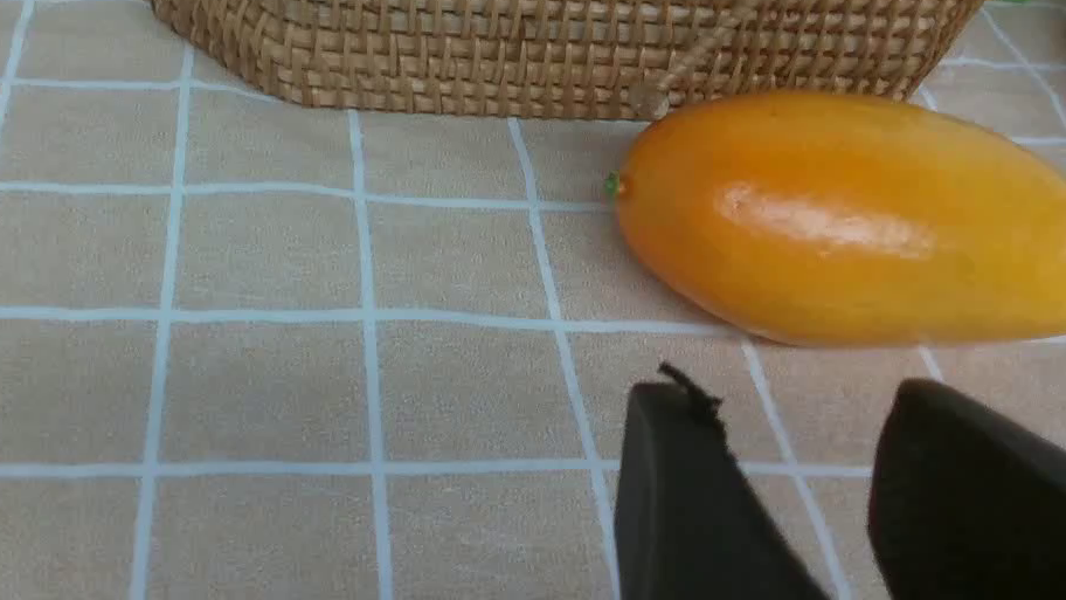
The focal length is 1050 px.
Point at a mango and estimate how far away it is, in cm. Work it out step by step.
Pixel: (851, 221)
Opposite edges: (867, 96), (867, 345)
Apparent size = 345 - 96 = 249 px
True size ≈ 6.1 cm
Depth = focal length * true size / apparent size = 1050 * 6.1 / 249 = 25.7 cm
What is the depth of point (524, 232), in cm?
28.5
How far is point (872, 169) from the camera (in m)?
0.242
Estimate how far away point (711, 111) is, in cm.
25.8
